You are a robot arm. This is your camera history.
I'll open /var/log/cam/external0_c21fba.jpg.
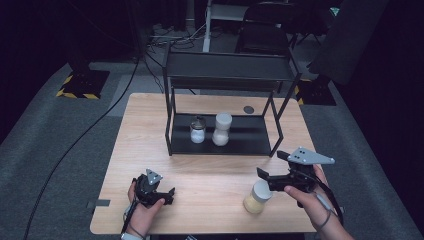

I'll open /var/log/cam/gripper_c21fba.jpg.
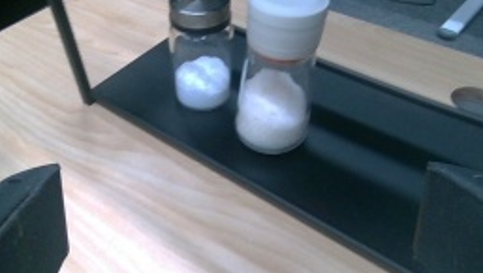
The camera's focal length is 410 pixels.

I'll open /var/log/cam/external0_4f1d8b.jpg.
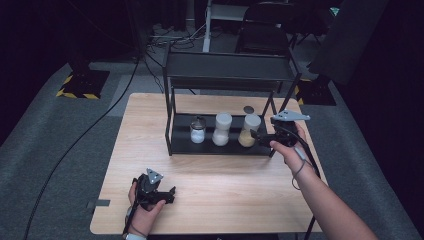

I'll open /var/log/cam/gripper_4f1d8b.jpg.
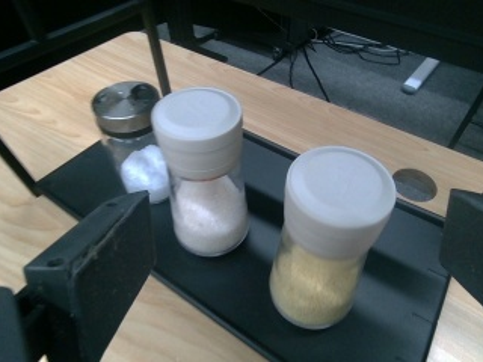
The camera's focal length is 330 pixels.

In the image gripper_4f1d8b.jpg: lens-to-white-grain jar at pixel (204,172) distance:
206 millimetres.
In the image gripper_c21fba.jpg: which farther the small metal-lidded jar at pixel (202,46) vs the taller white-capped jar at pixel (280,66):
The small metal-lidded jar.
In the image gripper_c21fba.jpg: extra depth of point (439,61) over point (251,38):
193 millimetres.
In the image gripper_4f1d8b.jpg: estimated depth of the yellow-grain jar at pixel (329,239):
158 millimetres.
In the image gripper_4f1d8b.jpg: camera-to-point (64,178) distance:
346 millimetres.
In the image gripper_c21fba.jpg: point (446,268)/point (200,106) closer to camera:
Point (446,268).
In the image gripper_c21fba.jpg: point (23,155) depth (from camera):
360 millimetres.
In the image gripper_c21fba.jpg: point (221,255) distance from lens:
298 millimetres.
